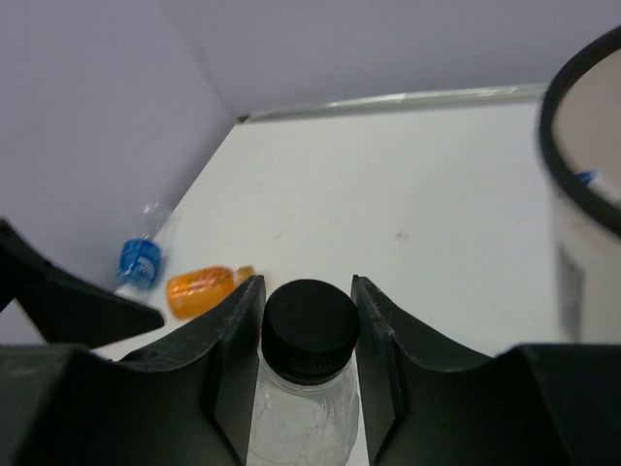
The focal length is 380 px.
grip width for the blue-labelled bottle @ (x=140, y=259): 2 inches
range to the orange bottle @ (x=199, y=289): 20 inches
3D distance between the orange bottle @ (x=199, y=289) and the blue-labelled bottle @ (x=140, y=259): 7 inches
